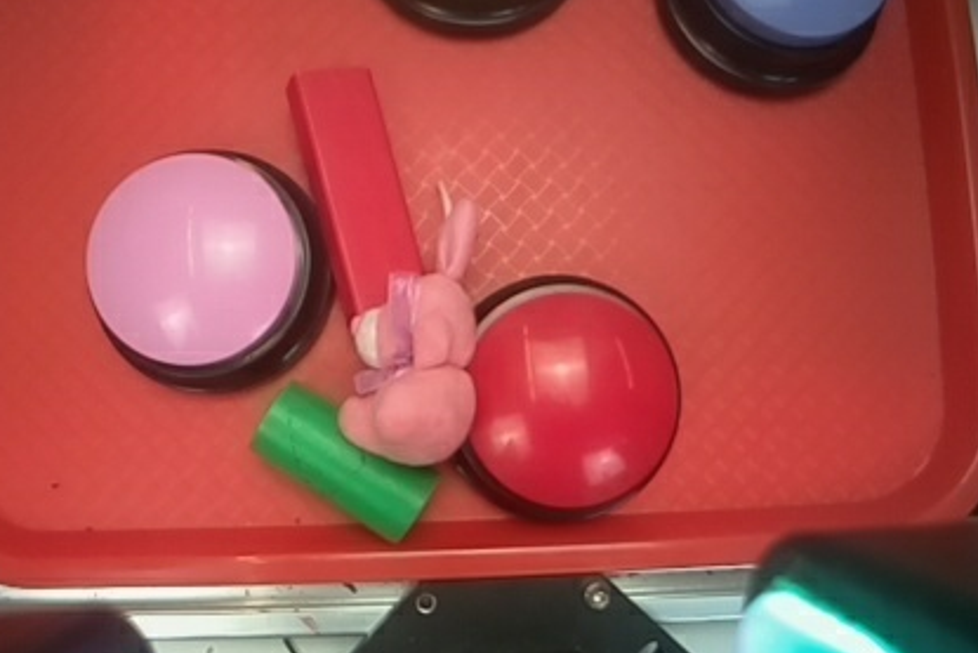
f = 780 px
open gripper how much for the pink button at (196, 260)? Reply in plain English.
That'd be about 0.076 m.
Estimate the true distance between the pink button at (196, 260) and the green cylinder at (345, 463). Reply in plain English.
I get 0.081 m.
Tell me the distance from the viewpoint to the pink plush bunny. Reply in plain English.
Its depth is about 0.228 m.
